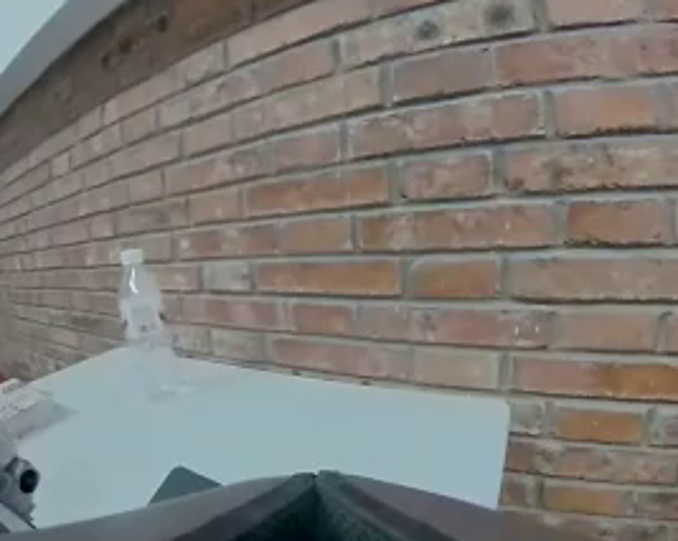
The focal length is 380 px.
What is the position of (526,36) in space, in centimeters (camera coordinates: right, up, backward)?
(20.7, 25.6, -36.8)

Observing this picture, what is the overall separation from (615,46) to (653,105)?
2.84 inches

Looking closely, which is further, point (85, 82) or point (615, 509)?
point (85, 82)

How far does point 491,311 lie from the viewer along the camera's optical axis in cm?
43.9

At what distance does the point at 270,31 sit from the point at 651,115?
0.491m

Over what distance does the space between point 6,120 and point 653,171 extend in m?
1.611

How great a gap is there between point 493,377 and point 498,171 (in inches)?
9.62

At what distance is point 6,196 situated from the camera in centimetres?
106.3

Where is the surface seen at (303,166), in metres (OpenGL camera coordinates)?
(-0.048, 0.144, -0.519)

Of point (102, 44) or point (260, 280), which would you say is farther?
point (102, 44)

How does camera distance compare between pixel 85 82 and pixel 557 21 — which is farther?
pixel 85 82

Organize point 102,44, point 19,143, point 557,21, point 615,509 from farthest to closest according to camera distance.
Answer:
1. point 19,143
2. point 102,44
3. point 615,509
4. point 557,21

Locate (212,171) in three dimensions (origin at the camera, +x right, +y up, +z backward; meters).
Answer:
(-0.205, 0.163, -0.597)

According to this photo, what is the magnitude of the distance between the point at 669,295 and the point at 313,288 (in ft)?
1.443

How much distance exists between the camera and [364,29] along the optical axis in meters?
0.445

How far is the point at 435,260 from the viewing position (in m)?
0.460

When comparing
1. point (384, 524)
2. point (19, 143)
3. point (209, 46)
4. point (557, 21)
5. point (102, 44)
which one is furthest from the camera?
point (19, 143)

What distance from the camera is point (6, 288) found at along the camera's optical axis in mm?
1209

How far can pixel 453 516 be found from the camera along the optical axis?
0.081m

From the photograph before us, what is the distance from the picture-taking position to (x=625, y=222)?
357 mm

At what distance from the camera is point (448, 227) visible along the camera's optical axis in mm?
446

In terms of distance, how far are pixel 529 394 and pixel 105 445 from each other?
53.8 cm

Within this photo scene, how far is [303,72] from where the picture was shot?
0.494m
